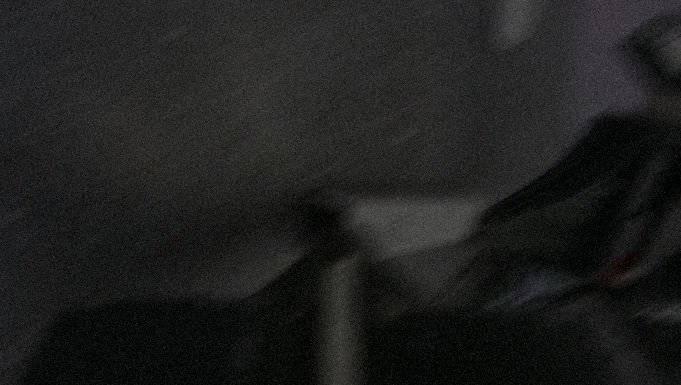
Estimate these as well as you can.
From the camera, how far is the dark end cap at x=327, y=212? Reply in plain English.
The camera is separated from the dark end cap at x=327, y=212 by 0.149 meters.
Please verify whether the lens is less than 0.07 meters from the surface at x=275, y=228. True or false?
false
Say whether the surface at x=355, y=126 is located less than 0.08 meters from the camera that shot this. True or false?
false
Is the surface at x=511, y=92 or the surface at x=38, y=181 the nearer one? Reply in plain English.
Depth-wise, of the surface at x=511, y=92 and the surface at x=38, y=181, the nearer is the surface at x=38, y=181.
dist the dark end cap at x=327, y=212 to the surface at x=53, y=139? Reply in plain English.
The estimated distance from the surface at x=53, y=139 to the dark end cap at x=327, y=212 is 0.093 meters.
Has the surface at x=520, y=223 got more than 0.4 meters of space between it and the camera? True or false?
false
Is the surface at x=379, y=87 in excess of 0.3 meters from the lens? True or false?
false
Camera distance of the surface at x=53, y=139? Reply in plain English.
Looking through the camera, the surface at x=53, y=139 is about 0.089 meters away.
